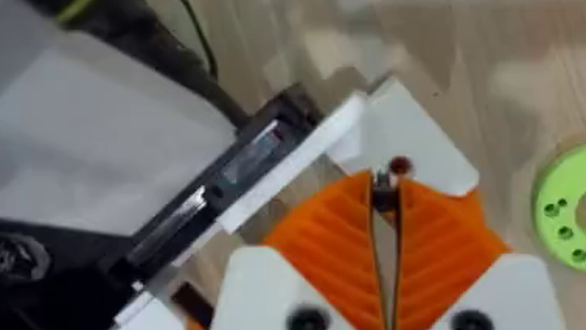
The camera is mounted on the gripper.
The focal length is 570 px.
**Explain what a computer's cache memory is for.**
Cache memory keeps frequently used data close to the processor so it can be accessed faster.

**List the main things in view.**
Gripper fingers, black device, green disc, wood-look surface

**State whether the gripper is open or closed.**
Nearly closed

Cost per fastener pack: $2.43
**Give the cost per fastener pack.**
$2.43

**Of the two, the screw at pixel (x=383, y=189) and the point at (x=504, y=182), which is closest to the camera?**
The screw at pixel (x=383, y=189)

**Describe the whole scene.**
A gripper with ribbed orange fingers and white parts reaches over a light wood-look surface. To its left is a black device beside white material, and a bright green disc with holes lies at the right edge. The picture is somewhat blurry.

